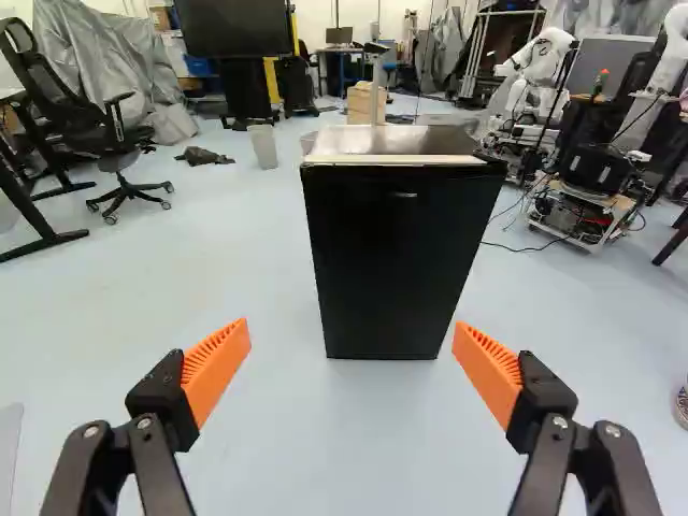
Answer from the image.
whats closer to the camera the spot at (x=344, y=39) or the spot at (x=410, y=29)
the spot at (x=344, y=39)
Measure how far the spot at (x=245, y=52) and the spot at (x=644, y=315) are from each other. (Unit: metres)
about 4.67 meters
How far is the spot at (x=245, y=52) from me, looking through this camera? (Unit: metres)
about 3.25 meters
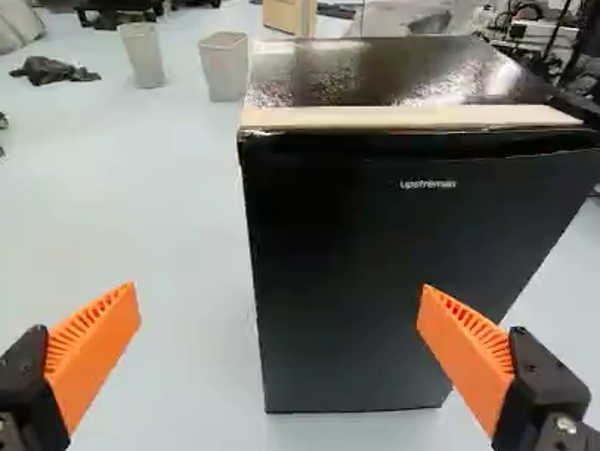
whats closer to the camera the spot at (x=39, y=166) or the black mini fridge at (x=386, y=235)
the black mini fridge at (x=386, y=235)
Measure how far the spot at (x=225, y=24) and the pale strip at (x=411, y=117) are from each other. (Unit: metres)
about 4.23 meters
How far is the pale strip at (x=411, y=117) from me, looking through this camera? (Unit: metres)
about 0.44 meters
